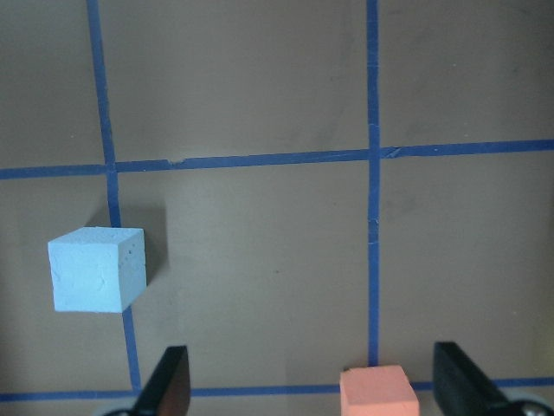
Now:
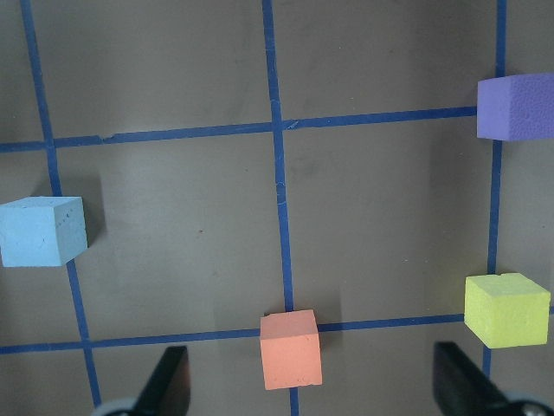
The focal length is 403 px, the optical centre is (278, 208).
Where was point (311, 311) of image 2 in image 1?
[399, 368]
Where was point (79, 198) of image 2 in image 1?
[140, 231]
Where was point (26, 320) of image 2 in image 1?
[72, 363]
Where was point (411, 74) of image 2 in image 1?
[537, 98]
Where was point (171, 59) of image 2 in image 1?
[256, 74]
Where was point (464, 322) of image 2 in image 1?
out of view
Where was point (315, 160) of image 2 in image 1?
[416, 195]
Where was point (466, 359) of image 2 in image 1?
on the gripper
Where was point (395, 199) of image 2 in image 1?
[507, 243]
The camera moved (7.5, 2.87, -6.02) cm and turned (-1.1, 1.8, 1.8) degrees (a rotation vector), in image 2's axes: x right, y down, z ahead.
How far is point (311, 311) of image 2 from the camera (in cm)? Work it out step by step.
Same point in image 1: (399, 368)
Lens distortion: small
With the camera's turn undone = (399, 368) rotated by (1.1, -1.8, -1.8) degrees = (389, 354)
Shift in x = 389 - 311 = 78 px
Pixels from centre = 389 - 278 = 111 px
Depth = (focal length · move right - pixels from centre · move ahead) / shift = (403 · 7.5 - 111 · (-6.02)) / 78 = (3022.5 - (-668.22)) / 78 = 3690.72 / 78 = 47.3 cm
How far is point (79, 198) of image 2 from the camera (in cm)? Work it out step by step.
Same point in image 1: (140, 231)
Lens distortion: small
With the camera's turn undone = (140, 231) rotated by (1.1, -1.8, -1.8) degrees = (127, 228)
Shift in x = 127 - 79 = 48 px
Pixels from centre = 127 - 278 = -151 px
Depth = (focal length · move right - pixels from centre · move ahead) / shift = (403 · 7.5 - (-151) · (-6.02)) / 48 = (3022.5 - 909.02) / 48 = 2113.48 / 48 = 44.0 cm
